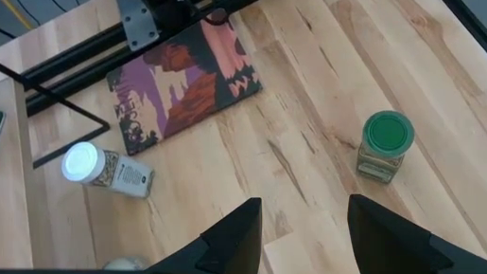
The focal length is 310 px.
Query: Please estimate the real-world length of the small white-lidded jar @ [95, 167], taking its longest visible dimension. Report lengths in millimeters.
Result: 107 millimeters.
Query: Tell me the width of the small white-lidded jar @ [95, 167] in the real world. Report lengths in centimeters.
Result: My estimate is 4.2 centimeters.
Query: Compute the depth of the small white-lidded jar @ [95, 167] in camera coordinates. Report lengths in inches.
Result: Somewhere near 12.8 inches.
